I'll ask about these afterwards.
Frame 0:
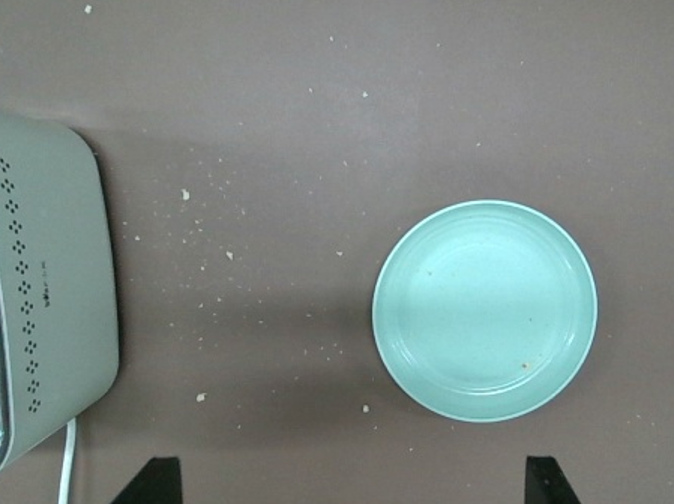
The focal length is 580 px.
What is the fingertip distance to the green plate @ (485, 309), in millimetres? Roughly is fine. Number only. 376
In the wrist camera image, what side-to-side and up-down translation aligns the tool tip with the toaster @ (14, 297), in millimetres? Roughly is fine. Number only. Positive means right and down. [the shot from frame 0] [-226, -15]
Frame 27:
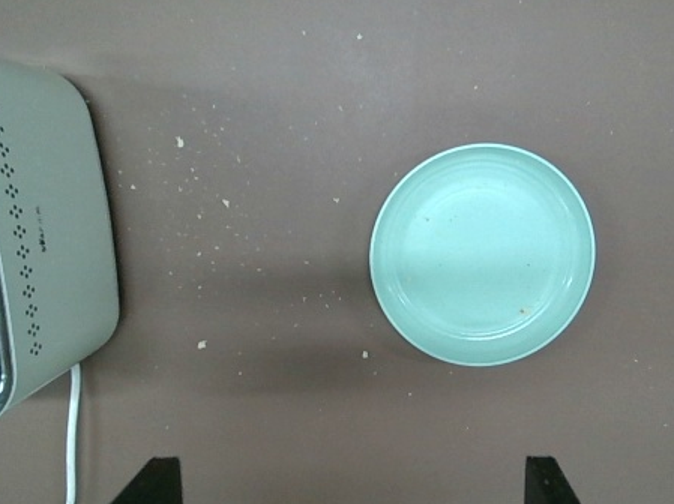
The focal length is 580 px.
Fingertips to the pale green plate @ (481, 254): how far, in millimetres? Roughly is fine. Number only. 379
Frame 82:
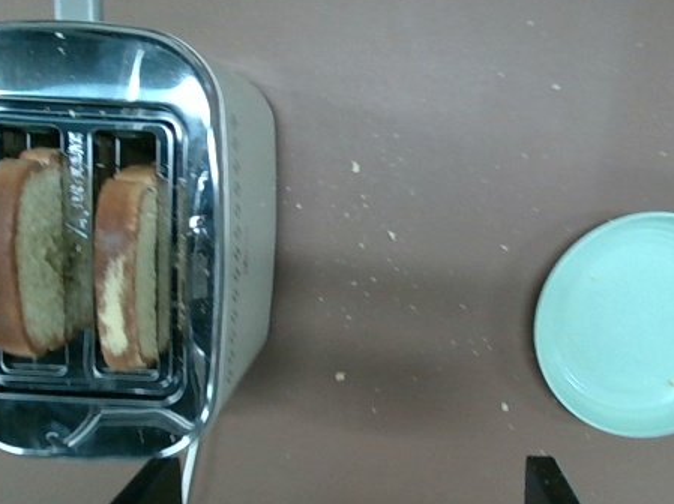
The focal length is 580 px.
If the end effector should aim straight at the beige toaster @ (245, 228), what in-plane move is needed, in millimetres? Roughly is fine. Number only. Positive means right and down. [-84, -57]
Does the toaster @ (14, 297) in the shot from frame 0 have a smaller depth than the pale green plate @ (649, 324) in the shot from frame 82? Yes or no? Yes
